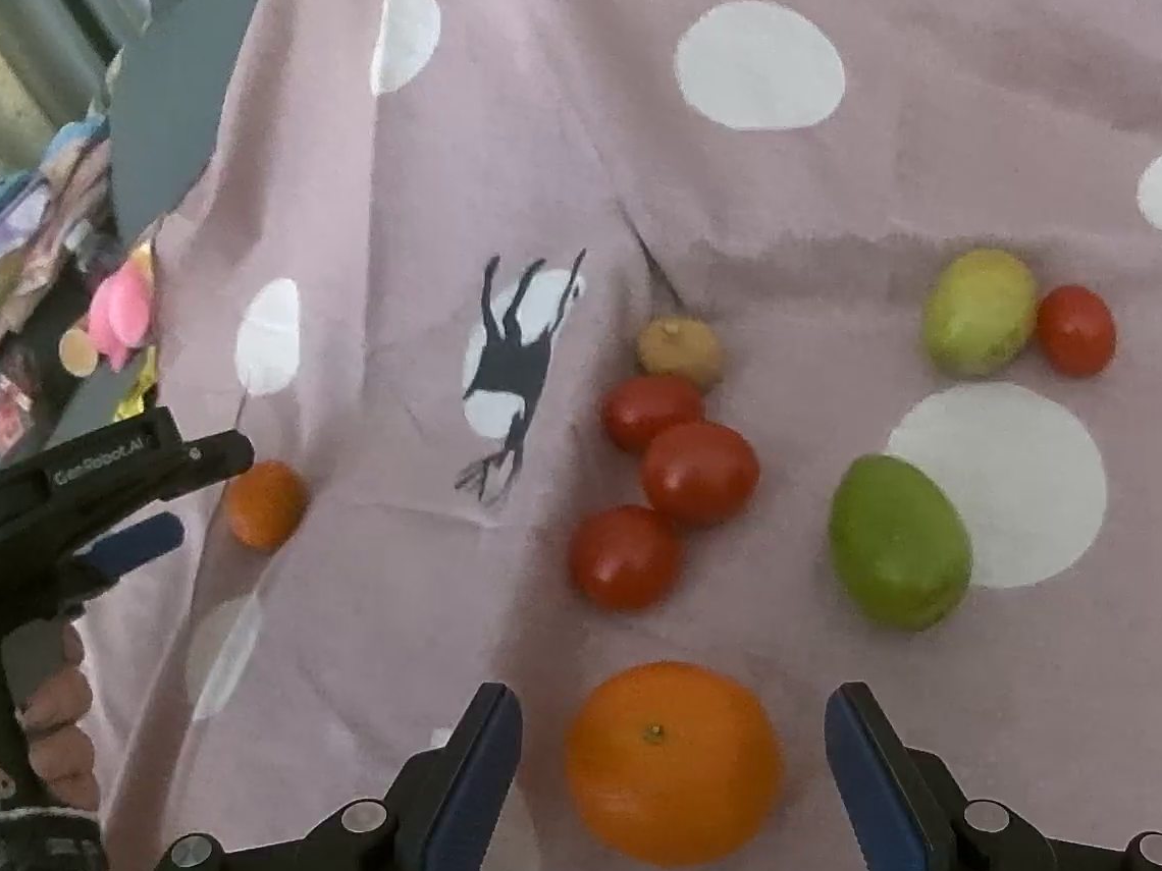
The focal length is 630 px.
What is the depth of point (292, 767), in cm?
18.9
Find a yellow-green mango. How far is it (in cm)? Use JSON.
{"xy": [979, 312], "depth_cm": 16.0}
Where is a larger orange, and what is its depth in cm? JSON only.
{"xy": [675, 763], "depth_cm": 10.9}
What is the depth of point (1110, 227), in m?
0.153
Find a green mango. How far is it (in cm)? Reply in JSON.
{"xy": [896, 542], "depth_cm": 13.2}
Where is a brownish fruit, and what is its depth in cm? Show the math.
Location: (680, 349)
Edge pixels: (638, 335), (726, 363)
Size in the image = √((726 − 638)² + (363 − 335)²) = 92 px
Physical size ≈ 3.0 cm
Depth = focal length × physical size / size in the image = 630 × 3.0 / 92 = 20.5 cm
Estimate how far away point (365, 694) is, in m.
0.193
